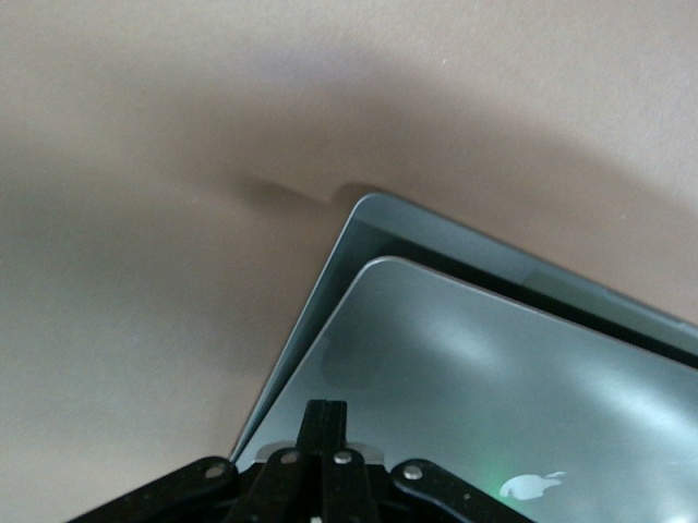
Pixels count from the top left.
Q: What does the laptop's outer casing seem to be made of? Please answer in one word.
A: Metal
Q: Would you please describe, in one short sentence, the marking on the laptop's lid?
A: The lid has a pale apple-shaped logo with a bite taken out of it.
Q: How far into the scene is the lid at <491, 371>, counting from the camera? Tell me briefly.
A: Close to 7.9 inches.
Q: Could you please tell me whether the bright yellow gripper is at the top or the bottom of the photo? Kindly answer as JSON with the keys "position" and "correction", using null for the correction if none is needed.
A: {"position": "bottom", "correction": "The gripper is black, not bright yellow."}
